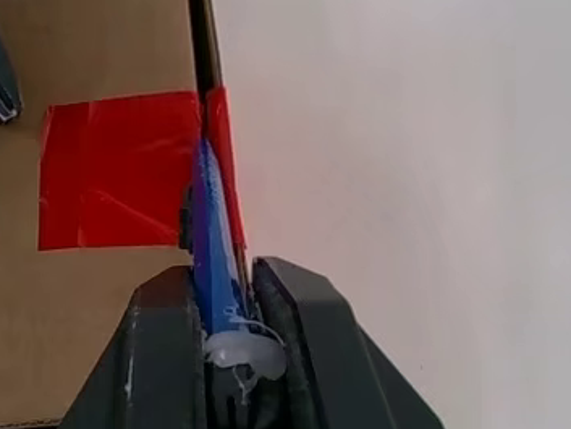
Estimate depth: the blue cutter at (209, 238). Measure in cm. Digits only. 9.5
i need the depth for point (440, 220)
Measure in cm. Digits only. 23.7
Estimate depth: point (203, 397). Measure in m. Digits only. 0.063
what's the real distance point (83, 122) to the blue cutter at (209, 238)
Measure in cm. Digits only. 9.6
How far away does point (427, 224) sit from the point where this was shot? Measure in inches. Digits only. 9.3
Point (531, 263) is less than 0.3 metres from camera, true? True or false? True
